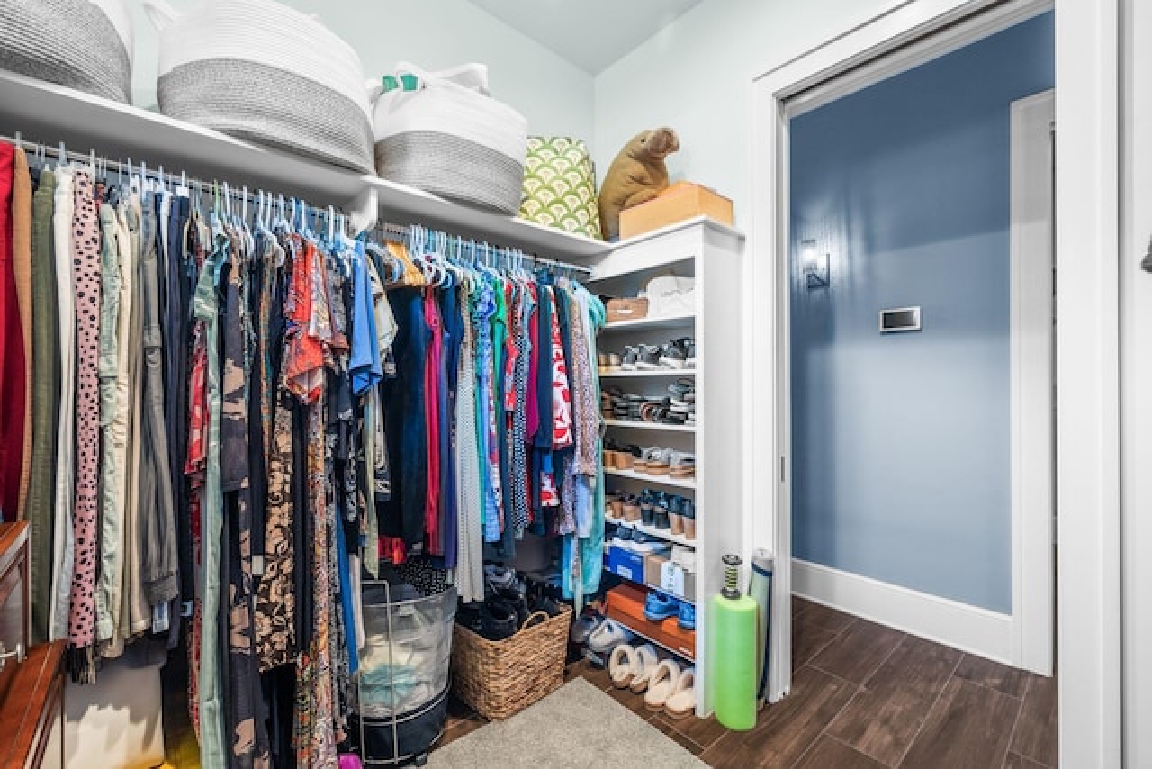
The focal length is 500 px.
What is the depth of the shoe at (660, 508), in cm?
197.2
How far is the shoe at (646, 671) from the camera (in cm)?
194.1
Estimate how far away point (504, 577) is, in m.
1.943
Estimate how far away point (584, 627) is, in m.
2.156
